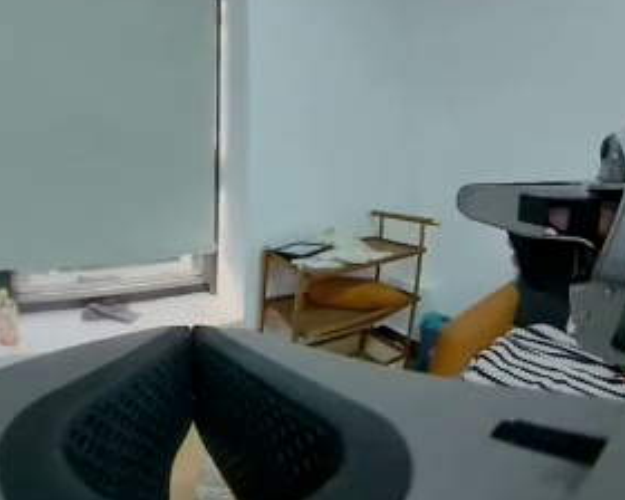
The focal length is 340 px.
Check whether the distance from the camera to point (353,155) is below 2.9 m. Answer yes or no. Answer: yes
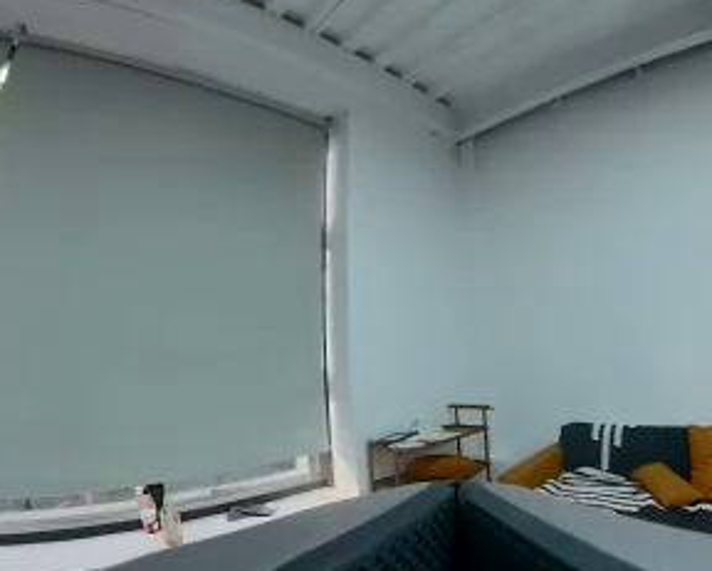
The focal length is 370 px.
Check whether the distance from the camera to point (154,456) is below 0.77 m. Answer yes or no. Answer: no
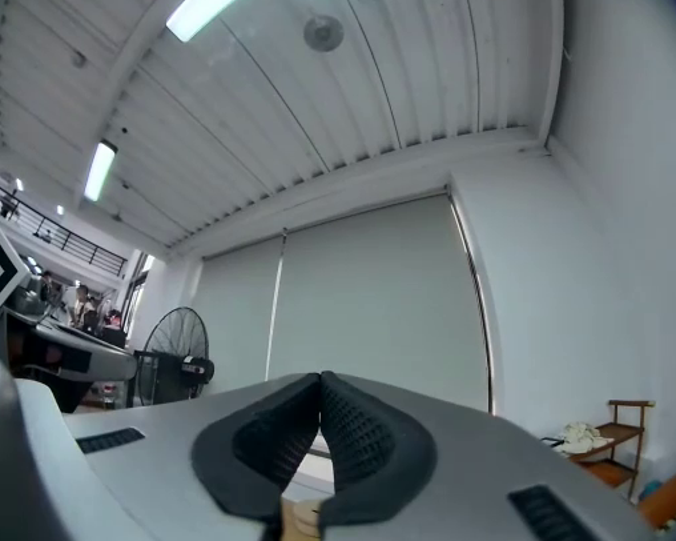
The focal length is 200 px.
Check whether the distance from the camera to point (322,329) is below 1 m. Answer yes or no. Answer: no
